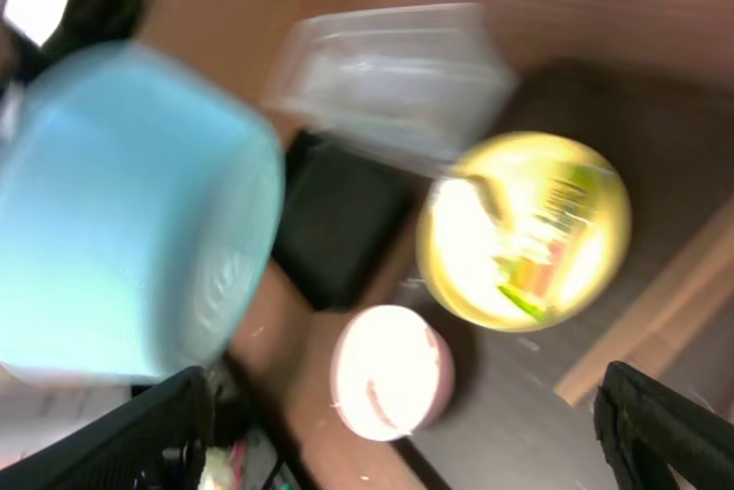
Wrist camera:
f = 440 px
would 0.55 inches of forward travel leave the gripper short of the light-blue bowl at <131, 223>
Yes

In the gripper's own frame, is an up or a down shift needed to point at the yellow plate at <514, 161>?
It's down.

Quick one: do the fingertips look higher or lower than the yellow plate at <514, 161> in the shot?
The fingertips are lower in the shot.

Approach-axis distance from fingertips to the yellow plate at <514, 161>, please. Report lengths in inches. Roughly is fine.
Roughly 14 inches ahead of the tips.

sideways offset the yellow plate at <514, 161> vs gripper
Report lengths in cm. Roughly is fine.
11 centimetres to the right, approximately.

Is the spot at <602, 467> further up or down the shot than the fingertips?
The spot at <602, 467> is further down in the shot.

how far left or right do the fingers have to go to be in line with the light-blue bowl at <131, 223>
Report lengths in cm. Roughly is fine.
It's 7 centimetres to the left.

